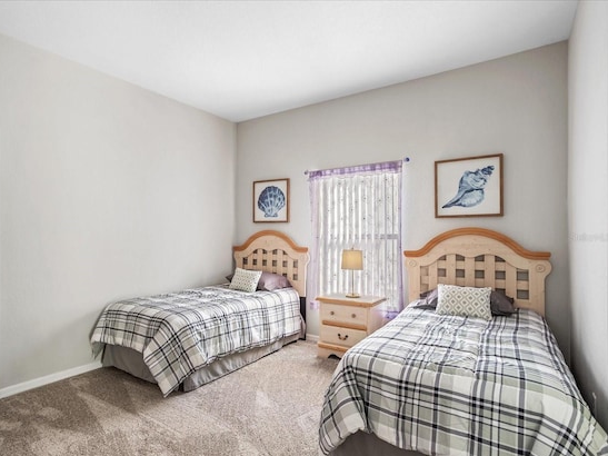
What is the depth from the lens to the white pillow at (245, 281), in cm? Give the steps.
Edge pixels: (231, 277), (258, 282)
Actual size across the line of sight ≈ 30.8 cm
Size in the image = √((258 − 231)² + (282 − 277)²) = 27 px
Focal length ≈ 380 px
Depth = focal length × actual size / size in the image = 380 × 30.8 / 27 = 433.5 cm
